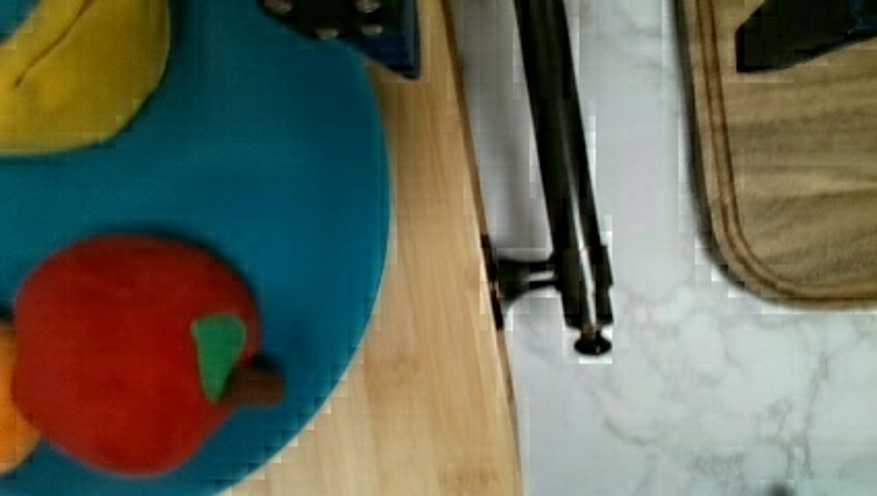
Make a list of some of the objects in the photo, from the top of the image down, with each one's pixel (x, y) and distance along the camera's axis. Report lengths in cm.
- yellow toy banana: [75, 73]; 19.5 cm
- blue plate: [261, 145]; 23.7 cm
- wooden cutting board: [787, 160]; 33.6 cm
- red toy apple: [133, 350]; 17.6 cm
- wooden cutting board: [425, 406]; 24.1 cm

